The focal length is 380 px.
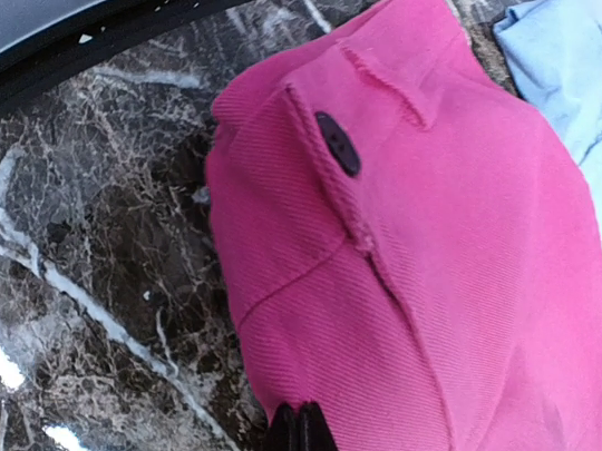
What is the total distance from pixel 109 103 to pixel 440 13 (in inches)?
6.94

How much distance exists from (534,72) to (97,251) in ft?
0.91

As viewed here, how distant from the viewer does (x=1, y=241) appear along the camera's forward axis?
0.10 metres

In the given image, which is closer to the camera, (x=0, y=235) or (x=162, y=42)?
(x=0, y=235)

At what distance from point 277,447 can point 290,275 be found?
0.04 m

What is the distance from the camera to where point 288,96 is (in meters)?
0.10

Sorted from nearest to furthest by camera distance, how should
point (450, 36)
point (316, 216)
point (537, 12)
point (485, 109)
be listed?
1. point (316, 216)
2. point (485, 109)
3. point (450, 36)
4. point (537, 12)

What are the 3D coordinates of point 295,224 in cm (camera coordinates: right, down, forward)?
(-0.1, 0.0, 10.1)

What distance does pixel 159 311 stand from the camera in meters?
0.13

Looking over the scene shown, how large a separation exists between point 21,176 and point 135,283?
0.187 ft

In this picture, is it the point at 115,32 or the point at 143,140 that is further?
the point at 115,32

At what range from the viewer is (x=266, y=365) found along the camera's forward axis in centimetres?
9.7

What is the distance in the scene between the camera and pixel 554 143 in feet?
0.62

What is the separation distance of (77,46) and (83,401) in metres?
0.17

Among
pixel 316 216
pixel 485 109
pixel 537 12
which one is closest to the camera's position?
pixel 316 216

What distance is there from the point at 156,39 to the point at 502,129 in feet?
0.52

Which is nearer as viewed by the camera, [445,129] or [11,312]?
[11,312]

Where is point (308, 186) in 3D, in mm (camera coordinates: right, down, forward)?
(2, -10, 100)

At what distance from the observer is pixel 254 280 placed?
104 millimetres

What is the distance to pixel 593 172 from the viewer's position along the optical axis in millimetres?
240

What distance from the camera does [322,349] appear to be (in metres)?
0.10

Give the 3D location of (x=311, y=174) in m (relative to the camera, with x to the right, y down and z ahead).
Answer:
(0.003, -0.013, 0.100)

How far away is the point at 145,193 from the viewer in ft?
0.42
